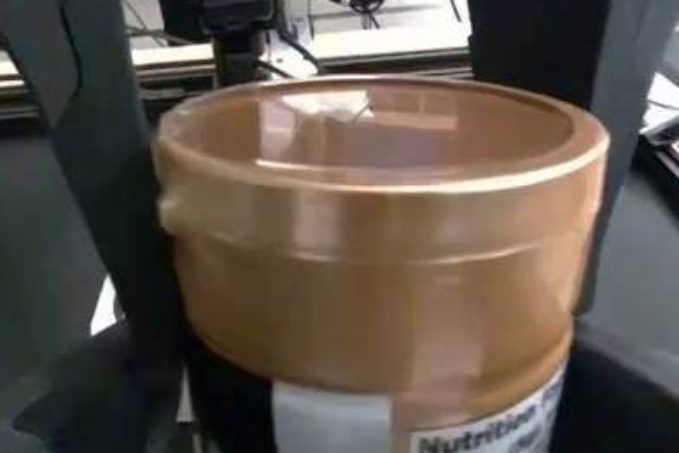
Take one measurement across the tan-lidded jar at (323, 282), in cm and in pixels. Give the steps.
Actual size ≈ 5.3 cm
Endpoints: (175, 253), (571, 333)
Size in the image = sqrt((571 - 175)^2 + (333 - 253)^2) = 404 px
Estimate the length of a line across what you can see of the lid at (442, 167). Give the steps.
Actual size ≈ 5.2 cm
Endpoints: (160, 167), (601, 167)
Size in the image = 601 - 160 = 441 px
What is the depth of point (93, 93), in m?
0.07
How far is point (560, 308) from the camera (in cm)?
7.1
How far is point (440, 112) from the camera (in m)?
0.10
